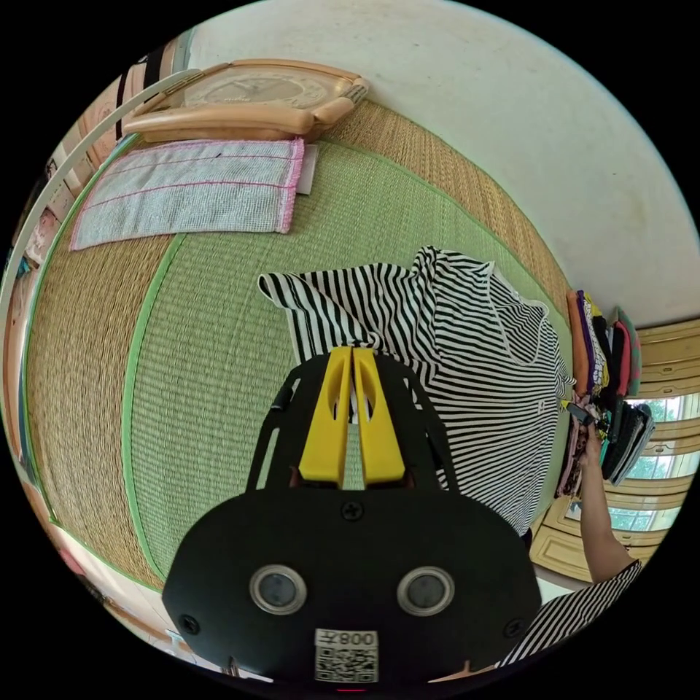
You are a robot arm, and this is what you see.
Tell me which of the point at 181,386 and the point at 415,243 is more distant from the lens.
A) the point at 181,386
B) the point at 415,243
B)
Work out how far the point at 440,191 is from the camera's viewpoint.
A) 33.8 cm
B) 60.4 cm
A)
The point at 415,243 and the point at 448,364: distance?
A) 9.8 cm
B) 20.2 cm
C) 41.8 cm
B)
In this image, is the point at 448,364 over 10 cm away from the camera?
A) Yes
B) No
A)
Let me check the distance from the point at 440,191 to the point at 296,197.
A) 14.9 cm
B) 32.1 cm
B)
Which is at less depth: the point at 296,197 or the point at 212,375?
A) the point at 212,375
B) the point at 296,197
A)
